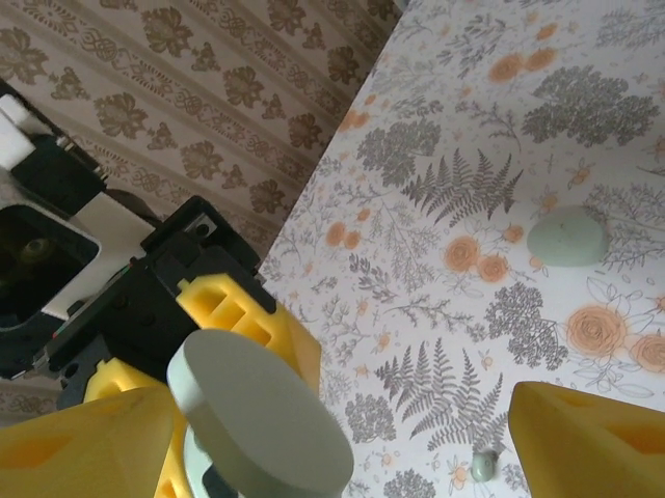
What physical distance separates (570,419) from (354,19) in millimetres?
802

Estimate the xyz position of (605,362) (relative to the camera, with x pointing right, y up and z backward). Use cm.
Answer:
(20.5, -8.7, -30.5)

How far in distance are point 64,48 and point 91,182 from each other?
0.553 m

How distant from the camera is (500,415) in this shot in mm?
345

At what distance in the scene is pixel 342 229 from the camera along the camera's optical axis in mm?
595

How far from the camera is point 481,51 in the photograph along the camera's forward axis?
52.7 centimetres

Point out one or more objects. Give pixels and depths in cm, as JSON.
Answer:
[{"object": "pale green oval earbud", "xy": [567, 237], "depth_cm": 33.3}]

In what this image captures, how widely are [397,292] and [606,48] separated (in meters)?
0.330

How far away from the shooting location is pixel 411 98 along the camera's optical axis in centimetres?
59.4

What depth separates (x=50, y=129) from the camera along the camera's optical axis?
136mm

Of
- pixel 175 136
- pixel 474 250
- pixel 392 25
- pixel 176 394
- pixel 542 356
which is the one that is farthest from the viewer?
pixel 392 25

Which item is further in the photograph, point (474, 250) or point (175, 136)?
point (175, 136)

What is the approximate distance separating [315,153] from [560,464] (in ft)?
2.469

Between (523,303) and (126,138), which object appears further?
(126,138)

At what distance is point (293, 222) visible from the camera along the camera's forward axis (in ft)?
2.292

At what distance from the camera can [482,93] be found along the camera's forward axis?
1.631 feet

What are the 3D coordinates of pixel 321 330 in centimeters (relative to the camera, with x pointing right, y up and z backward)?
(-1.9, -11.0, -54.6)

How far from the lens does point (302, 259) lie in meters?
0.637
